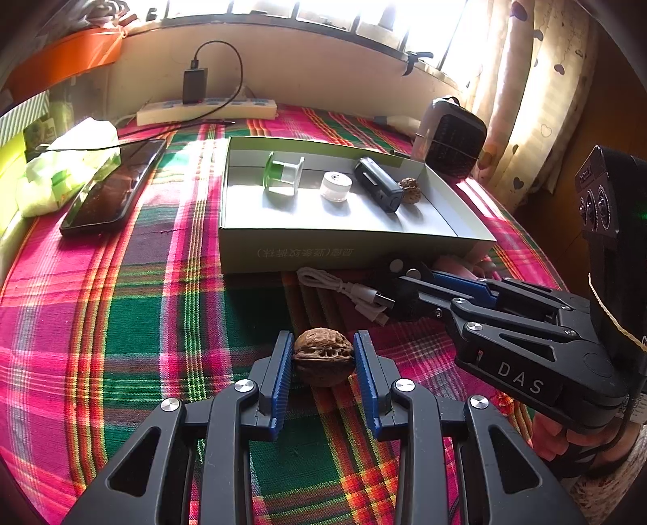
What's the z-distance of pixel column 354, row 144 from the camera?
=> 36.0 centimetres.
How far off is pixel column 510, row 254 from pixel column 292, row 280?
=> 30.2 centimetres.
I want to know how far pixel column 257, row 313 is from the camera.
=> 13.4 centimetres.
